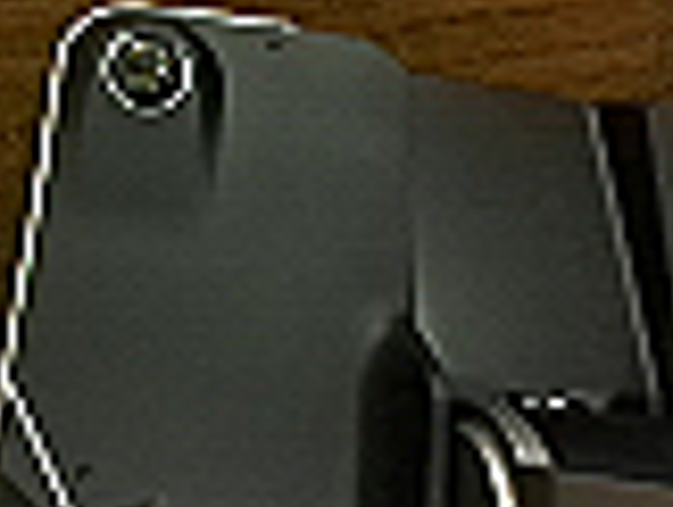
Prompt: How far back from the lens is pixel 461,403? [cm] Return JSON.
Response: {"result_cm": 39.8}

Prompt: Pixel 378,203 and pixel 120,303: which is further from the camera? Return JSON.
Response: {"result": "pixel 378,203"}

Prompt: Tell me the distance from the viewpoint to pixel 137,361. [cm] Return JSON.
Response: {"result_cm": 40.7}

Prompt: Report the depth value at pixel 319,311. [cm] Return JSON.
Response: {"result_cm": 44.3}

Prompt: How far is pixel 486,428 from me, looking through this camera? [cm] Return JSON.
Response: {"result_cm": 37.8}

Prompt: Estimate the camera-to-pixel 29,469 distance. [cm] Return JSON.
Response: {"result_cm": 37.8}

